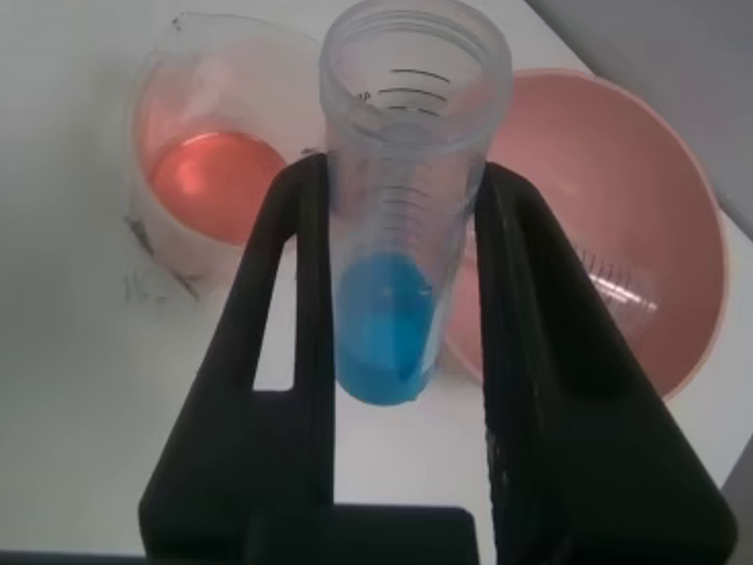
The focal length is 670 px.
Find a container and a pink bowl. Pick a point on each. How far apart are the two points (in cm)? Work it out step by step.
Container: pixel (207, 175), depth ≈ 30.7 cm
Pink bowl: pixel (627, 189), depth ≈ 31.9 cm
Gap in the image plane ≈ 19.9 cm
Depth gap = 31.9 - 30.7 = 1.2 cm
Distance = √(gap in the image plane² + depth gap²) = √(19.9² + 1.2²) = 19.9 cm
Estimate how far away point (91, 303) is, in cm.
28.5
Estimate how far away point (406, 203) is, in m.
0.115
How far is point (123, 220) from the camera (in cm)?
29.6
